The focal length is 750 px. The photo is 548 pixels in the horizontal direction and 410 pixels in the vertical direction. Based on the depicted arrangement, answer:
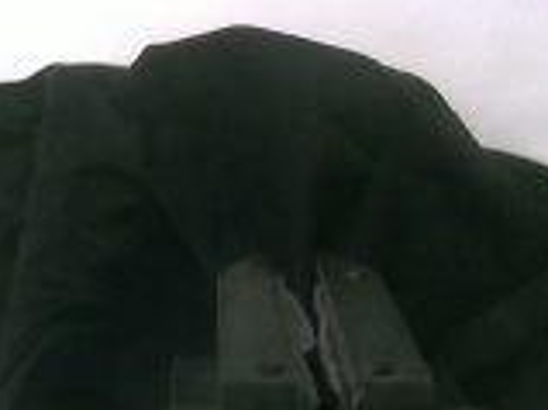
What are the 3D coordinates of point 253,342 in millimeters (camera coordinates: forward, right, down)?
(88, -3, 16)

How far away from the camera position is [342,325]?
0.294 ft

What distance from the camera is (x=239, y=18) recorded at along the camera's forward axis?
14.60 inches

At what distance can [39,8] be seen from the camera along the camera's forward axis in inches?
12.69

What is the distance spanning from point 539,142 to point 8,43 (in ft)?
0.828

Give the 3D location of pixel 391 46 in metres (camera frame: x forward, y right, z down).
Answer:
(0.401, 0.059, -0.081)

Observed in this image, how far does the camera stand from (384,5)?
434mm

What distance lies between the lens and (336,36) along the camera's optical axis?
390mm

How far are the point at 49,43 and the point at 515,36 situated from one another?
0.920ft

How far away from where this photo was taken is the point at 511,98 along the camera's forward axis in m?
0.405

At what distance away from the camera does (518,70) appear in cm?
43.0

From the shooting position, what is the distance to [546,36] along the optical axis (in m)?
0.475

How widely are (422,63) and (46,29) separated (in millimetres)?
190

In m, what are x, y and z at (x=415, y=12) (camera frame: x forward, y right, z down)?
(0.440, 0.078, -0.108)

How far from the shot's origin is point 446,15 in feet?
1.478
